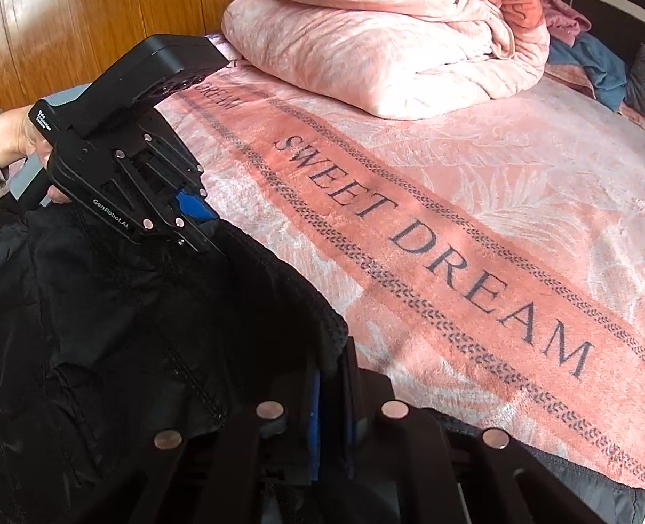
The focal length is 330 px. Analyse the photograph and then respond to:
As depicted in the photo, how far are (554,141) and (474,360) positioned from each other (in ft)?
1.487

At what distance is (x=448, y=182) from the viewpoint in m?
0.338

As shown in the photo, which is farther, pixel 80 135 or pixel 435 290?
pixel 435 290

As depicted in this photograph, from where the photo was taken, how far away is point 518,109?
50.6 centimetres

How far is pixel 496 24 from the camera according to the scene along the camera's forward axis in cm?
45.0

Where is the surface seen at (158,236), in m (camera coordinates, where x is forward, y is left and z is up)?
(0.186, 0.102, 0.016)

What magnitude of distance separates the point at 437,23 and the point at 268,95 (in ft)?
1.072

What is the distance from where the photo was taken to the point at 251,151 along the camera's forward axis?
385 mm

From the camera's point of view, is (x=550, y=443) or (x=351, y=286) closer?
(x=550, y=443)

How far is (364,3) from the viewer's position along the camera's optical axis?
39.7 centimetres

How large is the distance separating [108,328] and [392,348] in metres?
0.208

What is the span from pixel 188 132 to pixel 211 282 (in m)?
0.365

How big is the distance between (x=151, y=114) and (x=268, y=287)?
0.568ft

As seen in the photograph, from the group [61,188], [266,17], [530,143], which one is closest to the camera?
[61,188]

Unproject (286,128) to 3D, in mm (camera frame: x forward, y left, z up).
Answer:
(429, 50, 187)

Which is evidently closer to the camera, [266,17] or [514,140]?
[514,140]

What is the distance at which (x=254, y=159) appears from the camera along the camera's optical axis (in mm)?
373

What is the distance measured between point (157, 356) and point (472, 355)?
20.7 cm

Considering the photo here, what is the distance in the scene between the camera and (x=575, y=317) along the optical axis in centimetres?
21.1

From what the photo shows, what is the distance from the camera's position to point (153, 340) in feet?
0.609

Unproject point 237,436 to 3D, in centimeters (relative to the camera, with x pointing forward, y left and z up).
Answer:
(6.5, 2.0, -4.0)

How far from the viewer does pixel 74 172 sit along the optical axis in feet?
0.453

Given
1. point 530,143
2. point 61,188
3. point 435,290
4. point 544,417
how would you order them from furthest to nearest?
point 530,143, point 435,290, point 544,417, point 61,188
